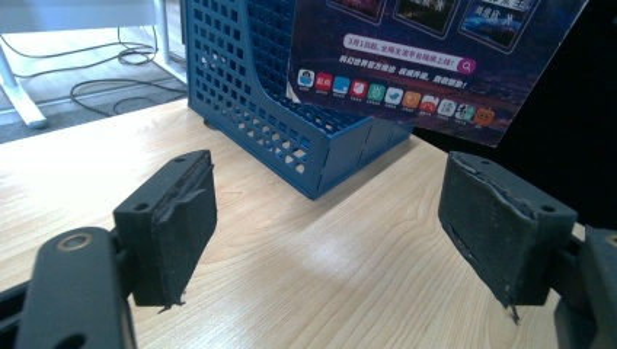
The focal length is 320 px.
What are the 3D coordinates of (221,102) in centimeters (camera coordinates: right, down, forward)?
(-11.5, -9.6, 42.0)

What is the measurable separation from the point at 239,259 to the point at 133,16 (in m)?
1.81

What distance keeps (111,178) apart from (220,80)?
171mm

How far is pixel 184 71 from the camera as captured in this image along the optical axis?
1.86m

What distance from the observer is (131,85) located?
165.4cm

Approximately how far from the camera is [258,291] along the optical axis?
0.884 feet

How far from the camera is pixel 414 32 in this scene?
0.791ft

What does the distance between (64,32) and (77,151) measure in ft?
7.30

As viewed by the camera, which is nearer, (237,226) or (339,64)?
(339,64)

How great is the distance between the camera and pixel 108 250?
0.212 ft

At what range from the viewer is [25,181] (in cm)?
31.1

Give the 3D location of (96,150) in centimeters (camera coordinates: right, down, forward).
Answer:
(-24.6, -2.8, 36.4)

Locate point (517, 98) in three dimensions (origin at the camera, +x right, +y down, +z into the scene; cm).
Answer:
(16.4, -6.0, 24.6)

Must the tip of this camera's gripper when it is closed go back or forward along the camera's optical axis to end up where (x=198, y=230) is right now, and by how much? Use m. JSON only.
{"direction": "back", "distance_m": 0.018}

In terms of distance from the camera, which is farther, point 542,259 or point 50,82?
point 50,82

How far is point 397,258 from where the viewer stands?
32.7 cm

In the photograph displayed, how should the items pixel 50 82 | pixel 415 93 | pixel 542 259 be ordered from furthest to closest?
pixel 50 82 → pixel 415 93 → pixel 542 259

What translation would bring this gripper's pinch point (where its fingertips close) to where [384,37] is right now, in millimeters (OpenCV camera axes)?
(55, -104, 140)

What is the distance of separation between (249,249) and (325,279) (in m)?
0.08

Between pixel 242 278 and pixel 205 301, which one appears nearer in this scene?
pixel 205 301

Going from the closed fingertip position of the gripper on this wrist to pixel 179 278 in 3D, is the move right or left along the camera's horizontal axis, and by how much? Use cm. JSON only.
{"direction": "left", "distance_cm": 3.8}

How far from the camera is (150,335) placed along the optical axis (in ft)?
0.74

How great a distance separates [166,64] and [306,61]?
1.91m

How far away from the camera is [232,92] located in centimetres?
39.6

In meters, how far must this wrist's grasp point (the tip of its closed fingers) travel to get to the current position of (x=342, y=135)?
0.23

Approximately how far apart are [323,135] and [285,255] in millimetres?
124

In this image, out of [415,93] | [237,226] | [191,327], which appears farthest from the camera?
[237,226]
